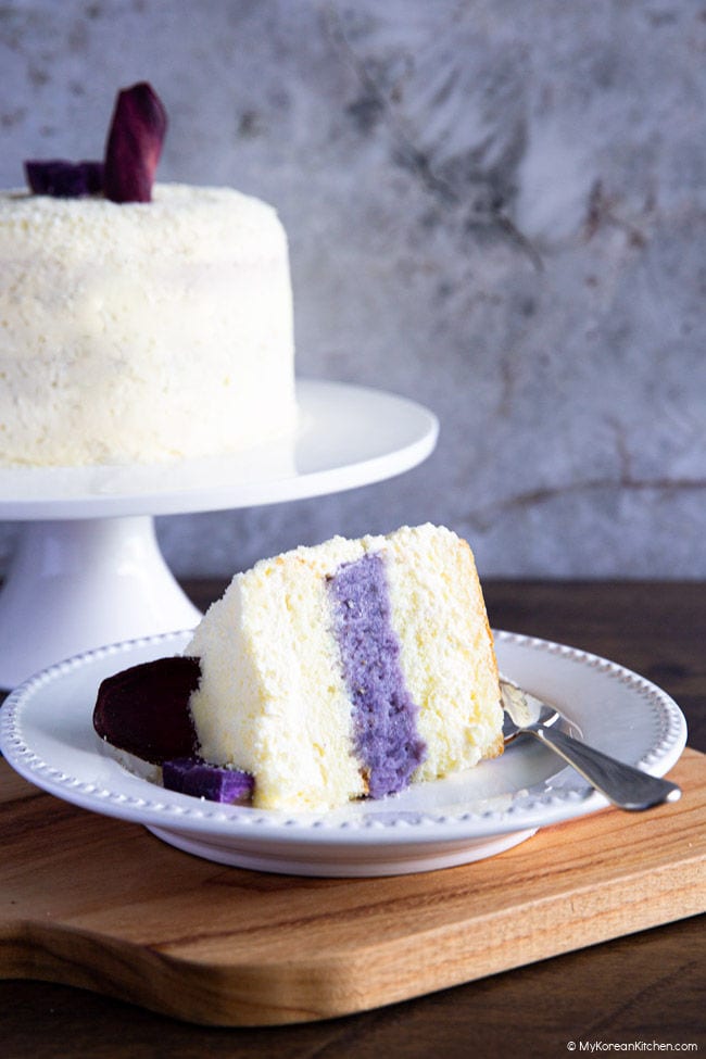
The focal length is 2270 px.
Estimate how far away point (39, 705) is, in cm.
75.4
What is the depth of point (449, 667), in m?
0.74
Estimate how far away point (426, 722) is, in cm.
73.3
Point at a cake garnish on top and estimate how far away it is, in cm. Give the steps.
Location: (117, 158)
Opposite edges: (54, 197), (166, 114)
Size in pixels = sqrt((166 - 54)^2 + (197 - 114)^2) = 139 px
Actual size ≈ 5.8 cm
Depth = focal length * actual size / size in pixels = 2270 * 5.8 / 139 = 94.7 cm
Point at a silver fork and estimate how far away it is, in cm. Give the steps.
Location: (582, 754)
Opposite edges: (502, 700), (678, 799)
Size in pixels = sqrt((678 - 502)^2 + (799 - 700)^2) = 202 px
Actual size ≈ 6.2 cm
Depth = focal length * actual size / size in pixels = 2270 * 6.2 / 202 = 69.7 cm
